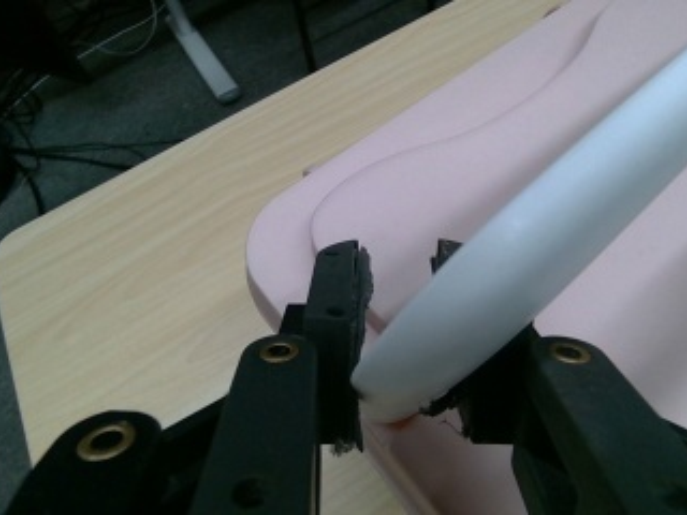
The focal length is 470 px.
### Between the handle near [593, 181] and the lid near [419, 181], which is nearer the lens? Use a full sentence.
Checking the lid near [419, 181] against the handle near [593, 181], the one with less depth is the handle.

### Need depth of pixel [84, 275] from the camera. Roughly is fine. Use a full sentence.
The depth of pixel [84, 275] is 13 inches.

### Tell me the distance between the camera and pixel [52, 226]. Roughly is fine. Use a full sentence.
The scene depth at pixel [52, 226] is 14 inches.

